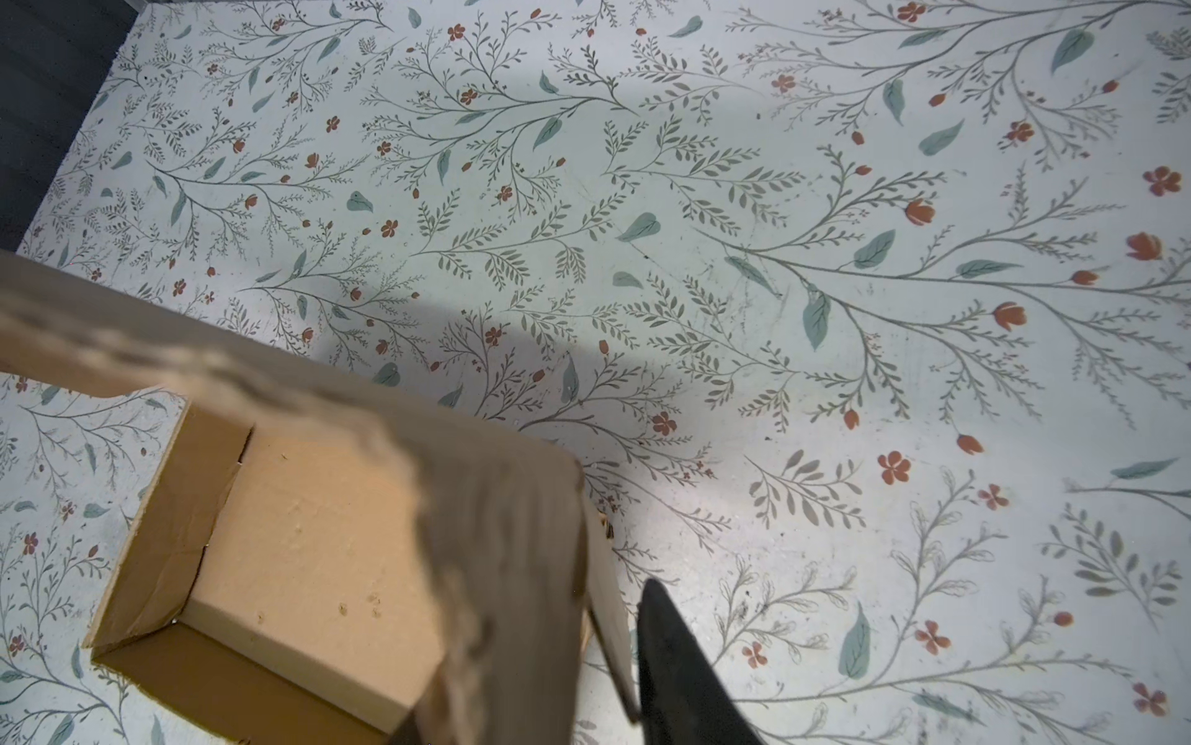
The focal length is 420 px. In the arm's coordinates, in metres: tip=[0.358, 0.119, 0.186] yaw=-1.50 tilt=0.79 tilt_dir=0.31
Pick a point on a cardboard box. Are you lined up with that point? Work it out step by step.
Cardboard box: pixel (270, 637)
Spot straight below the gripper: (635, 534)
Error right in the picture ≈ -0.240 m
Error up in the picture ≈ -0.062 m
Picture right, in the arm's axes = (cos(yaw), sin(yaw)) = (cos(-1.50), sin(-1.50)) = (0.071, -0.997)
Picture up, in the arm's axes = (-sin(yaw), cos(yaw)) = (0.997, 0.071)
Move = error right × picture right + error up × picture up = -0.240 × (0.071, -0.997) + (-0.062) × (0.997, 0.071) = (-0.079, 0.235) m
New position = tip + move = (0.358, 0.119) + (-0.079, 0.235) = (0.279, 0.354) m
Length of the move = √((-0.079)² + 0.235²) = 0.248 m
Lined up (within 0.02 m)? 0.248 ≥ 0.02, so no
